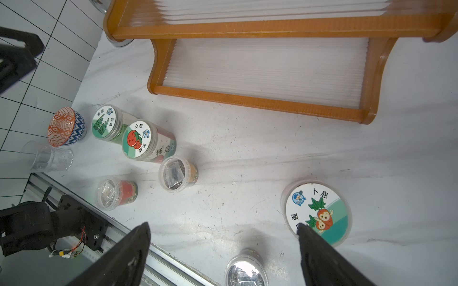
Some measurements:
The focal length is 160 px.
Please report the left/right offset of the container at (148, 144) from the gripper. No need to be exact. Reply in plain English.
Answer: The sideways correction needed to align the end effector with the container at (148, 144) is 15 cm left.
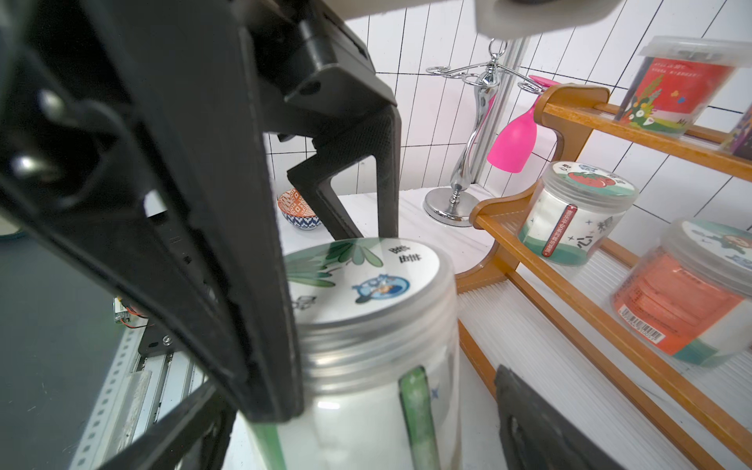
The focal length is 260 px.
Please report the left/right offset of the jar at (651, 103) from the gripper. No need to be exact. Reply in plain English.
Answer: The sideways correction needed to align the end effector with the jar at (651, 103) is 25 cm right.
